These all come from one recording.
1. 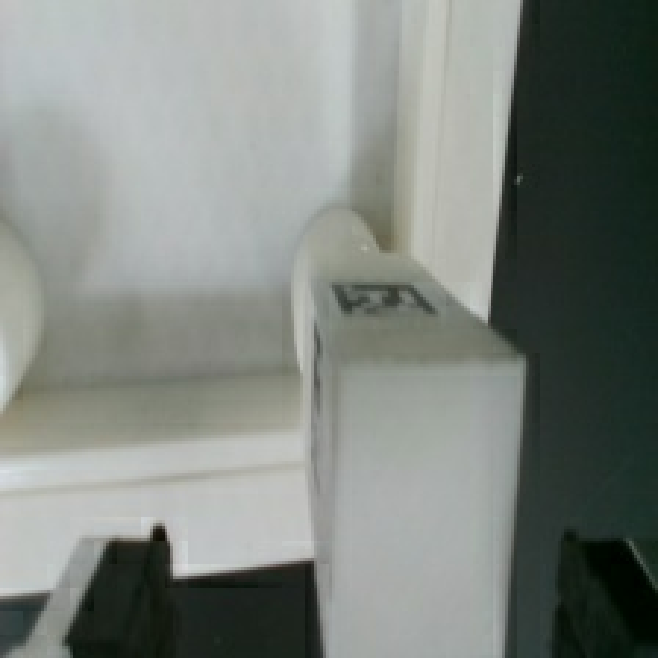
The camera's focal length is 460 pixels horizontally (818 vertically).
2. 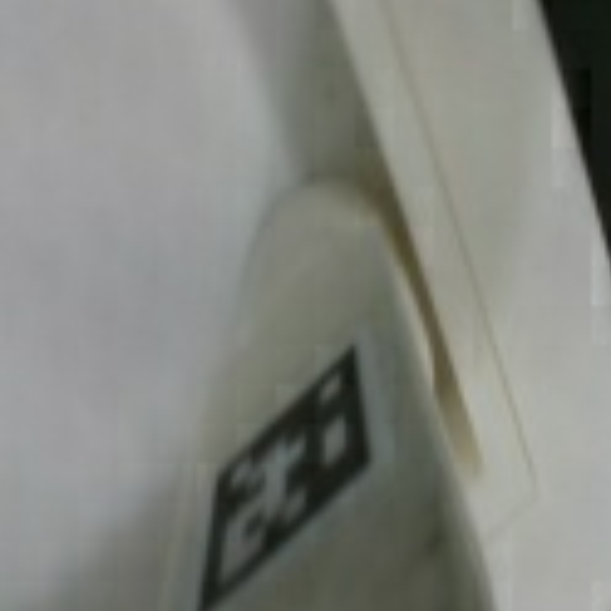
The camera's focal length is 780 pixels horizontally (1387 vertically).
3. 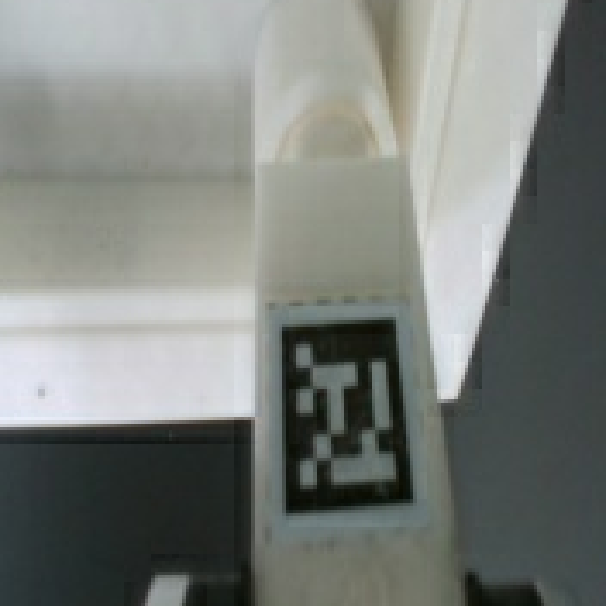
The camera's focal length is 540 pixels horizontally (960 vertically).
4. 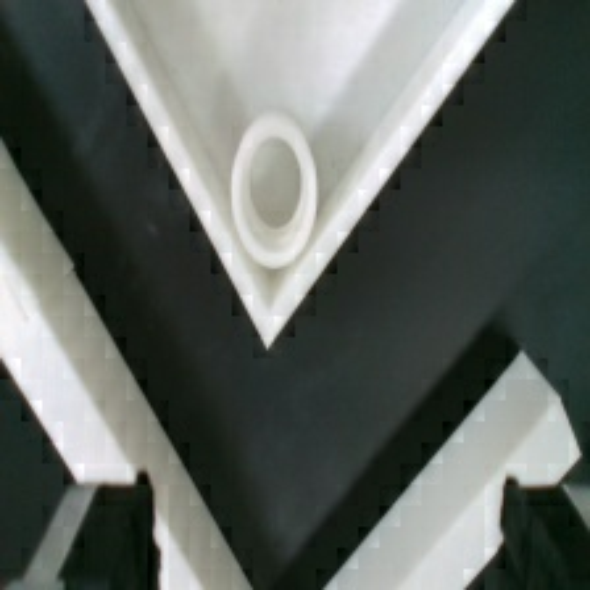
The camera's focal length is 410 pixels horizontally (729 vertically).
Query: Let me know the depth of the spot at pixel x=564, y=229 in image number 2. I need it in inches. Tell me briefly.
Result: Roughly 4.9 in from the viewpoint.
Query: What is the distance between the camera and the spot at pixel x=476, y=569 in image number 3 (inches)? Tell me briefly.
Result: Around 10.6 in.
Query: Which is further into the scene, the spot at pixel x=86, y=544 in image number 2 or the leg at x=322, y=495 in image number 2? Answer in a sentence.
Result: It would be the spot at pixel x=86, y=544 in image number 2.
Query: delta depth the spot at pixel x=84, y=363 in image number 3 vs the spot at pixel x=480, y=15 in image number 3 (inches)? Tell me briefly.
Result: Estimated 1.2 in.
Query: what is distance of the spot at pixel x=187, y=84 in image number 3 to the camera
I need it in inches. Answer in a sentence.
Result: The spot at pixel x=187, y=84 in image number 3 sits about 5.7 in away.
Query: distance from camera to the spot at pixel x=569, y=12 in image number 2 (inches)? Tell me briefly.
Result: Estimated at 5.8 in.
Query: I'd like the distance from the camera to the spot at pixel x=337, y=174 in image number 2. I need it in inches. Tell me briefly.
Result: Estimated at 5.8 in.
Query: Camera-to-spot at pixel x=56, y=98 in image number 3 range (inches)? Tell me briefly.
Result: Estimated at 5.7 in.
